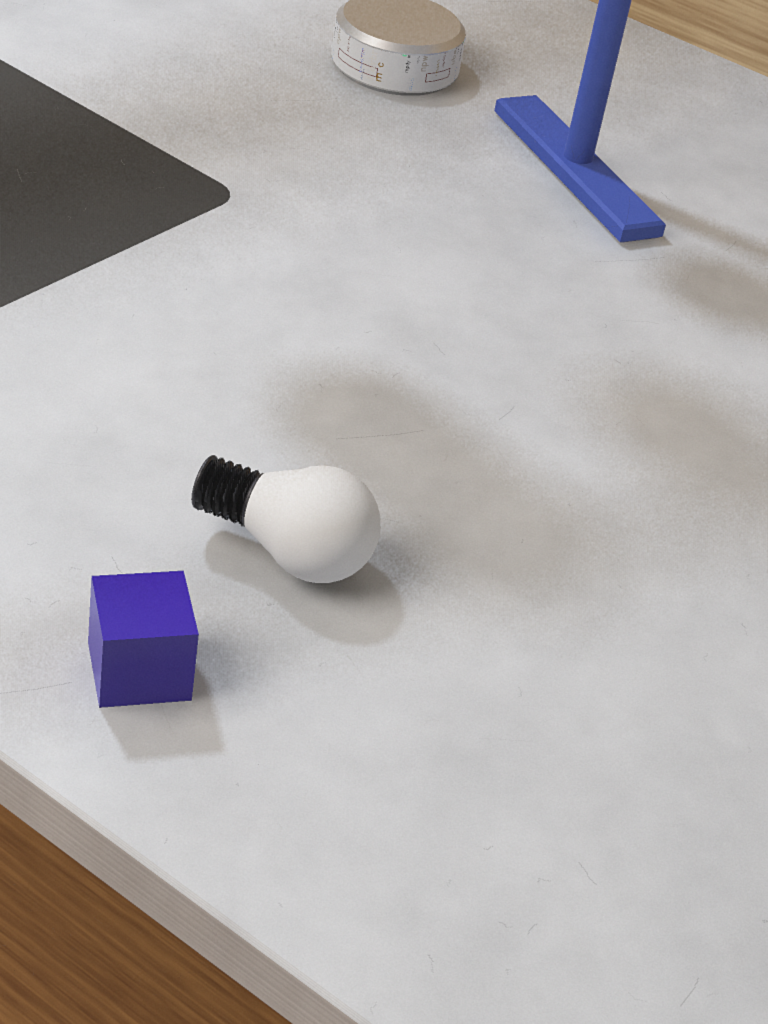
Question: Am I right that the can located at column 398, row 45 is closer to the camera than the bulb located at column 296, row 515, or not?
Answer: no

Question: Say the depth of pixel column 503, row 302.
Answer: The z-distance from the camera to pixel column 503, row 302 is 982 mm.

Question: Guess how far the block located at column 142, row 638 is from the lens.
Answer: By my estimate, the block located at column 142, row 638 is 691 mm from the camera.

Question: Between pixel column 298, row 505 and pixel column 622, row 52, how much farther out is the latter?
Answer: Taking pixel column 298, row 505 as the reference, pixel column 622, row 52 is farther away by 499 mm.

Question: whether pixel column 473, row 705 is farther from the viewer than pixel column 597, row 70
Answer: no

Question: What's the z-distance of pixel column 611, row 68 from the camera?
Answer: The picture puts pixel column 611, row 68 at a depth of 1053 mm.

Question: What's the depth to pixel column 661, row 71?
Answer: The estimated depth of pixel column 661, row 71 from the camera is 1238 mm.

